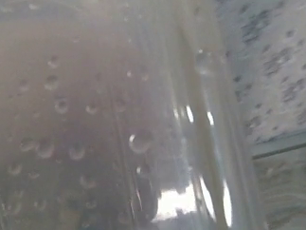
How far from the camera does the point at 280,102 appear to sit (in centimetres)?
62.4

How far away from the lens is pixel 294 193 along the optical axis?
0.594 metres

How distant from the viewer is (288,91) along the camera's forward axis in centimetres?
61.1

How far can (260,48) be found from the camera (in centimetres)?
51.6

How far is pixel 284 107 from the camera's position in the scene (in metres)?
0.636

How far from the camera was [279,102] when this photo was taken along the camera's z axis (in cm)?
61.9
